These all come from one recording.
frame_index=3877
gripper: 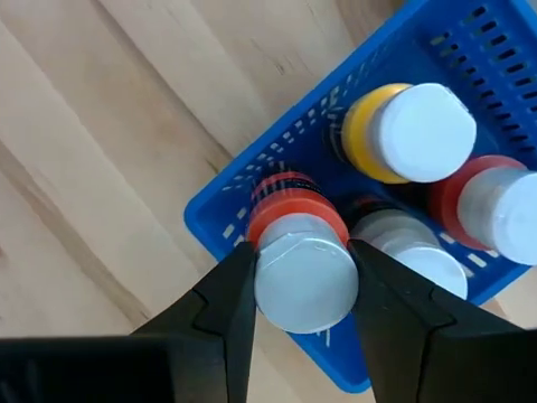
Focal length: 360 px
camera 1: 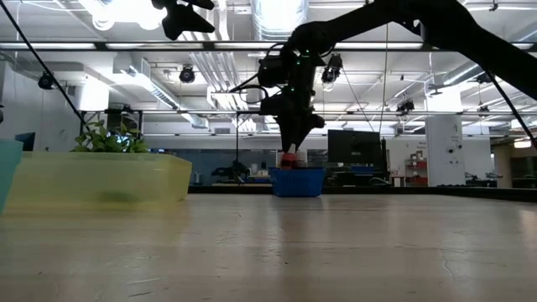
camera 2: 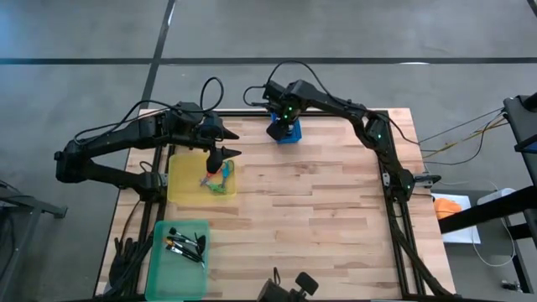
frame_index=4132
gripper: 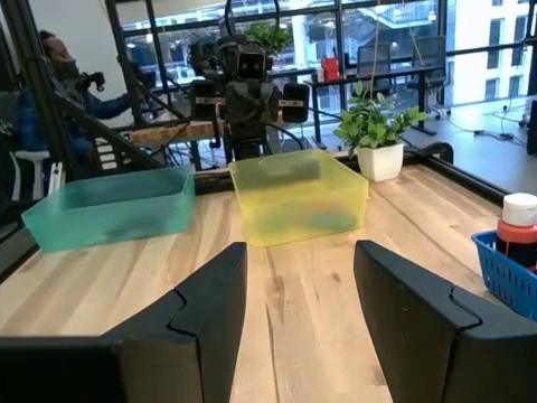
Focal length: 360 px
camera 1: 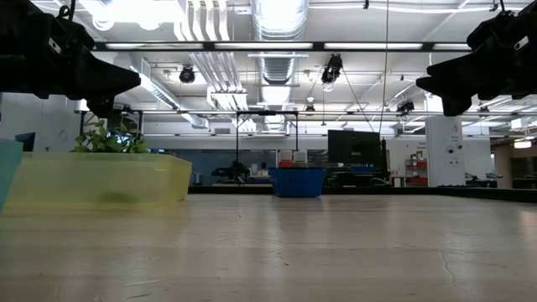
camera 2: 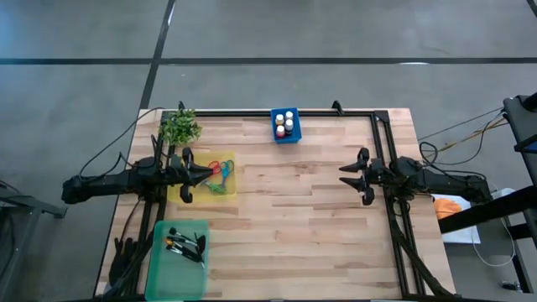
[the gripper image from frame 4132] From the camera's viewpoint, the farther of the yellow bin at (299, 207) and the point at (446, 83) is the point at (446, 83).
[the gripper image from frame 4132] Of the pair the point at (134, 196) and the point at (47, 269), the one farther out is the point at (134, 196).
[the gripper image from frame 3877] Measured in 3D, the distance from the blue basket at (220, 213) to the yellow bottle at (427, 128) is 9.5 centimetres.
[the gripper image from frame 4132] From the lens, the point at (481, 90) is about 455.6 centimetres away.
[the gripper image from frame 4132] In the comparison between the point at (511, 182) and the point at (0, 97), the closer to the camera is the point at (0, 97).
